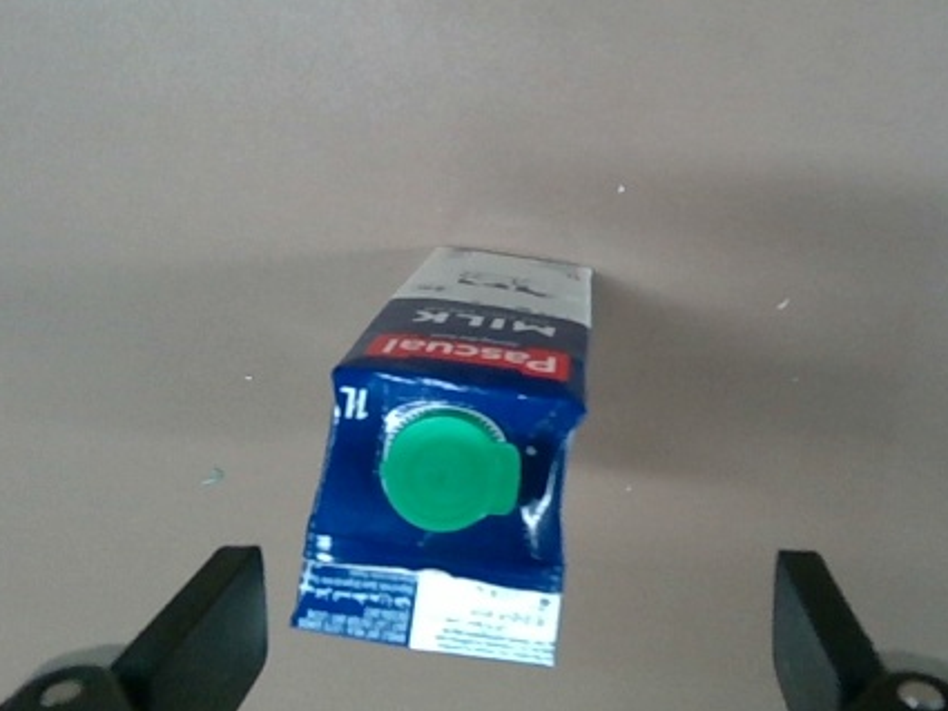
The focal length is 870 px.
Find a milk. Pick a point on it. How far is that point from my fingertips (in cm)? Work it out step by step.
Where the fingertips would meet: at (519, 601), depth ≈ 16.4 cm
Milk: at (451, 478), depth ≈ 22.3 cm
Ahead = object depth - fingertip depth = 22.3 - 16.4 = 5.9 cm
Right of the fingertips ≈ -2.1 cm
Down from the fingertips ≈ -1.0 cm
Distance = √(ahead² + right² + down²) = √(5.9² + (-2.1)² + (-1.0)²) = 6.3 cm
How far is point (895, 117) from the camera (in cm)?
40.1
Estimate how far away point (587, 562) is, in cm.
44.8
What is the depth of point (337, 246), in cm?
41.4
